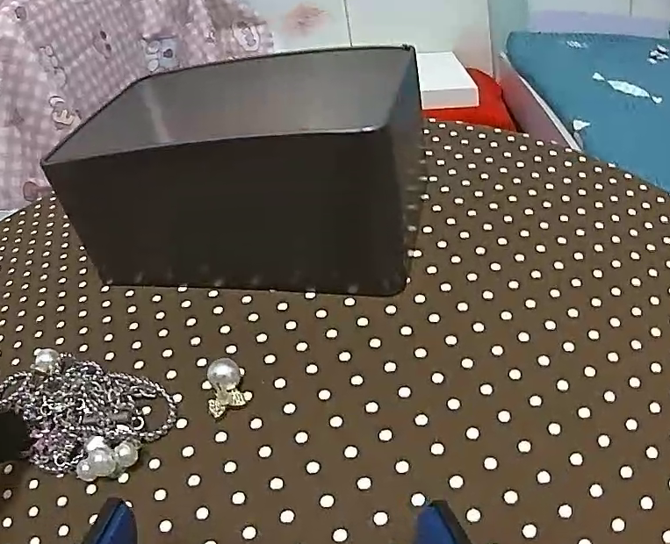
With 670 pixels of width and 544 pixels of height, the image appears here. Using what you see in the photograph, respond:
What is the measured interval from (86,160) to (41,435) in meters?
0.105

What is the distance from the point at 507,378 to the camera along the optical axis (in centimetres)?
16.7

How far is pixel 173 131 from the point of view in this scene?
28.1cm

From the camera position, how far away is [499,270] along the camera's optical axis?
207mm

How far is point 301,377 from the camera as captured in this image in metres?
0.179

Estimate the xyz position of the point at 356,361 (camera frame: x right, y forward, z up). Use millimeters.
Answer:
(7, 181, -30)

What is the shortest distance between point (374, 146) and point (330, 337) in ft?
0.226

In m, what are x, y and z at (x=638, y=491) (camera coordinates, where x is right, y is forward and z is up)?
(0.089, 0.128, -0.057)

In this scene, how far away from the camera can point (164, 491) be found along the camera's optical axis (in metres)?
0.150

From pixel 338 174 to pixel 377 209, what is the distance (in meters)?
0.018

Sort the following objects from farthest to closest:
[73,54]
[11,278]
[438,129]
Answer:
[73,54]
[438,129]
[11,278]

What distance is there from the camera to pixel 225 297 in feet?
0.712

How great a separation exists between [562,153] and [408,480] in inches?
8.08

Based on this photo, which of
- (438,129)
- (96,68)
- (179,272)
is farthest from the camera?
(96,68)

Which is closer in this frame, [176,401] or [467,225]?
[176,401]

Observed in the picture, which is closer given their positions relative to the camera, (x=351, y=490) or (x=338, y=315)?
(x=351, y=490)

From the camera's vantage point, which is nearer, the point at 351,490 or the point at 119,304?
the point at 351,490

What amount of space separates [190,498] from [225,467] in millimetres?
15

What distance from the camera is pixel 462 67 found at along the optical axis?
4.141 feet

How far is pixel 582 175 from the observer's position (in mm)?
256

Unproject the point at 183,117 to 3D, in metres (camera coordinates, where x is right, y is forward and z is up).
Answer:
(-0.077, 0.274, 0.085)

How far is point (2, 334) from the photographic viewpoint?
225mm

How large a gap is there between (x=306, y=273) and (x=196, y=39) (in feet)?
3.295
